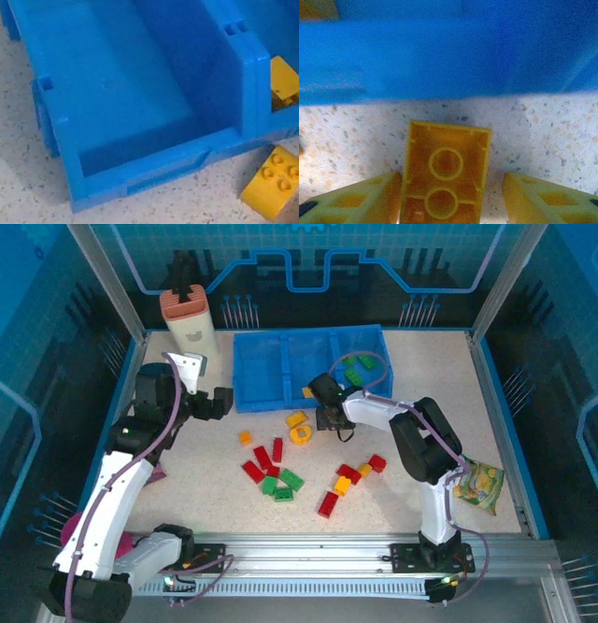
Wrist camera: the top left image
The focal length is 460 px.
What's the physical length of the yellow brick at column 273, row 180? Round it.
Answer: I'd say 2 inches.
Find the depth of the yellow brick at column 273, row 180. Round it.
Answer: Depth: 15 inches.
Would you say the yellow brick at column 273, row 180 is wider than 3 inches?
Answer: No.
